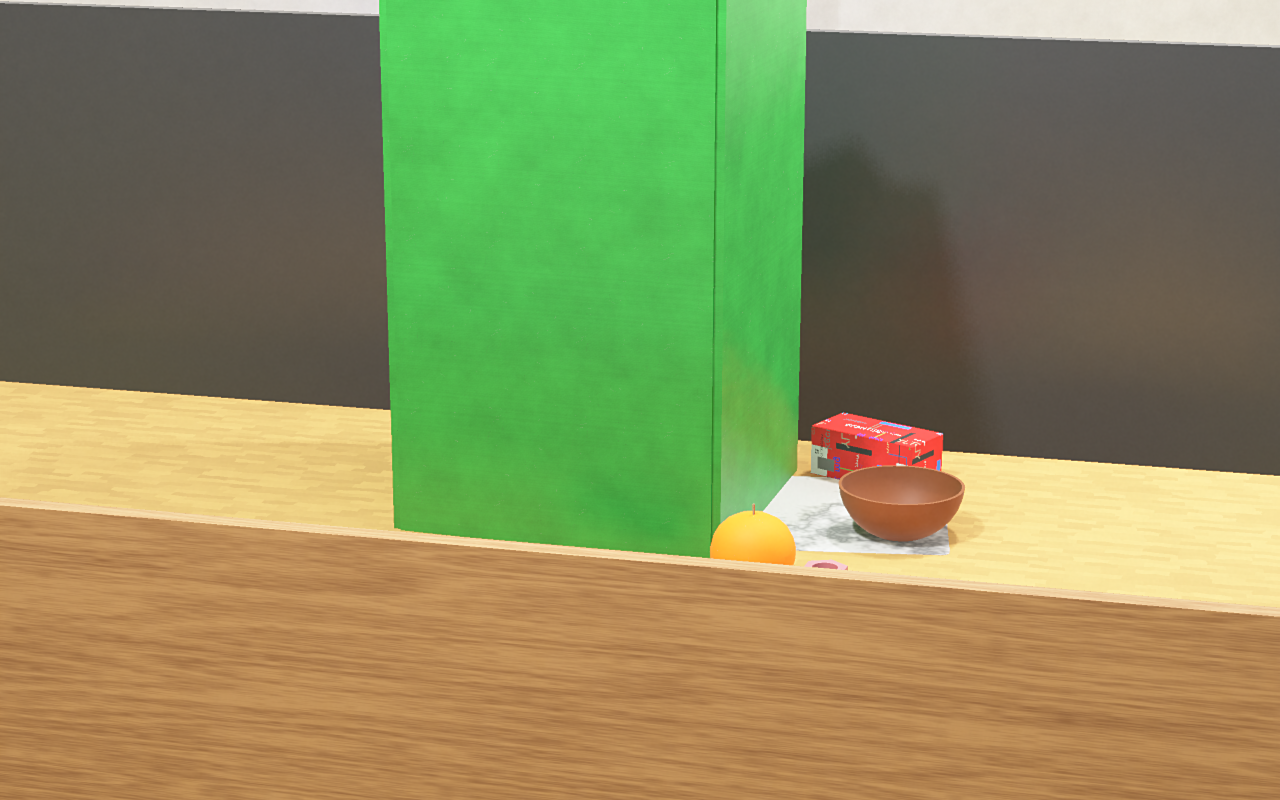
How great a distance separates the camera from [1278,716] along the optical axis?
6.184 feet

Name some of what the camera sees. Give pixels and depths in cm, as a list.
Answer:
- box [870, 445]: 258.4 cm

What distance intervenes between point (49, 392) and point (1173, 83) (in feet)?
4.518

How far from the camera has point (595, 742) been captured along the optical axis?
203.4 cm

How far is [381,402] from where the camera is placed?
314.5 cm

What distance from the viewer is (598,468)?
237.7cm

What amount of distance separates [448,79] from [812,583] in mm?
663

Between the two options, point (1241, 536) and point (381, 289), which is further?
point (381, 289)

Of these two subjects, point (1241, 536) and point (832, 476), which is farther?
point (832, 476)

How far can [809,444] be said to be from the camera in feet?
8.999

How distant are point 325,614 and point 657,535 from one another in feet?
1.398

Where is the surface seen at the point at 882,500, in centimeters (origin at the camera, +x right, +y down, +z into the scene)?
(24.8, 10.3, 249.7)

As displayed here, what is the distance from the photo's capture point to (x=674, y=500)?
236.2 cm

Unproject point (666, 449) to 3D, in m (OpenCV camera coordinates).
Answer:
(0.026, 0.048, 2.350)

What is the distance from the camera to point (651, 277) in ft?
7.569

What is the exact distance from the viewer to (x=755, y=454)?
2468 mm

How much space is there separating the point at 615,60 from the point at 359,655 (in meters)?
0.605

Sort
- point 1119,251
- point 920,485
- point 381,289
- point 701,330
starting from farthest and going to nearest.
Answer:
point 381,289
point 1119,251
point 920,485
point 701,330
